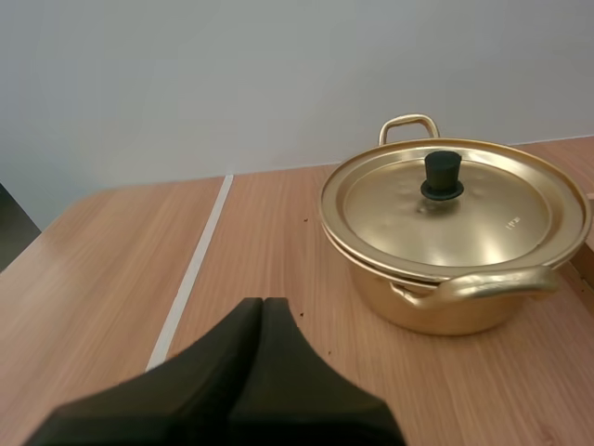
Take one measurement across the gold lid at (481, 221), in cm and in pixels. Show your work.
True size ~ 16.7 cm
Opposite edges: (336, 169), (570, 254)
Size in pixels = sqrt((570 - 336)**2 + (254 - 169)**2) = 249 px
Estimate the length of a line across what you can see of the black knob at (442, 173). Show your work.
True size ~ 3.2 cm
Opposite edges: (442, 150), (442, 200)
Size in pixels = 200 - 150 = 50 px
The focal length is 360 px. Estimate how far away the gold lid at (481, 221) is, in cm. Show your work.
Depth = focal length * true size / size in pixels = 360 * 16.7 / 249 = 24.1 cm
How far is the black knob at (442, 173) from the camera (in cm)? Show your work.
Depth = focal length * true size / size in pixels = 360 * 3.2 / 50 = 23.0 cm
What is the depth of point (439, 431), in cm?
19.8
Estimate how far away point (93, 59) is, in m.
0.396
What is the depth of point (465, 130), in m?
0.431
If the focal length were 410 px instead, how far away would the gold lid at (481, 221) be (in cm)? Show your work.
Depth = focal length * true size / size in pixels = 410 * 16.7 / 249 = 27.5 cm
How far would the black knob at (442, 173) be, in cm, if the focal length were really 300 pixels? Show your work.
Depth = focal length * true size / size in pixels = 300 * 3.2 / 50 = 19.2 cm
